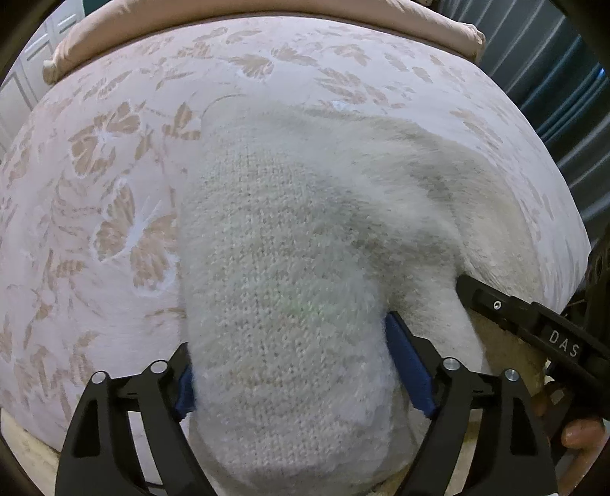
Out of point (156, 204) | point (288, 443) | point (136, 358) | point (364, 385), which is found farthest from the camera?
point (156, 204)

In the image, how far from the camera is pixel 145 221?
15.2 cm

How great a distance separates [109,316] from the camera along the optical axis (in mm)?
121

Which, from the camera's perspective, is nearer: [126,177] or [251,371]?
[251,371]

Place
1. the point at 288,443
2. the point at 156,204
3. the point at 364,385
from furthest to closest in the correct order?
the point at 156,204, the point at 364,385, the point at 288,443

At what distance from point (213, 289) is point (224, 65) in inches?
13.61

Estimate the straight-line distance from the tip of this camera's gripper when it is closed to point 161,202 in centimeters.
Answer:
14.3

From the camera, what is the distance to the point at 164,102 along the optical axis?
0.201 meters

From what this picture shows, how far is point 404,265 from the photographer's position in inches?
4.84

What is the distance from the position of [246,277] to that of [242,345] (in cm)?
2.7

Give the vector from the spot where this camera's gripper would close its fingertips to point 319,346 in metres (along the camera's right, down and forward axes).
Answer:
(0.005, 0.001, -0.042)

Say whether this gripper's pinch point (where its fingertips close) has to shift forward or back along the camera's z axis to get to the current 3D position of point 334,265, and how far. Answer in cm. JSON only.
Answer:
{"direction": "back", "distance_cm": 2.7}

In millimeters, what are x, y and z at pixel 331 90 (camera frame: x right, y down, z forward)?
(31, -211, 247)

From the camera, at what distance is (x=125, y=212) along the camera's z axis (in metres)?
0.151

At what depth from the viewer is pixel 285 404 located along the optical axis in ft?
0.252

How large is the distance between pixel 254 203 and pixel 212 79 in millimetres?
265

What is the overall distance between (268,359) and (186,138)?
210 mm

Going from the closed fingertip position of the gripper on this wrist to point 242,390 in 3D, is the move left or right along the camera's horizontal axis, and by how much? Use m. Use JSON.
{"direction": "left", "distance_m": 0.024}

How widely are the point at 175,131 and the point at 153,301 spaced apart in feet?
0.552

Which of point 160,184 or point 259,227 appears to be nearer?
point 259,227

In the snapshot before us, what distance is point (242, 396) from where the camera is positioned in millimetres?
75

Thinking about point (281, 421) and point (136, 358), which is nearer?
point (281, 421)

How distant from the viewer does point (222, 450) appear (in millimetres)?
65

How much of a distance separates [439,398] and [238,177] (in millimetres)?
126

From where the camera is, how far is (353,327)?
0.098m

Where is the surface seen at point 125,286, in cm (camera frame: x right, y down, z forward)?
(-13.2, 2.2, 13.2)

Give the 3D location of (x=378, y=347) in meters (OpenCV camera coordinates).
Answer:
(0.033, 0.043, 0.101)
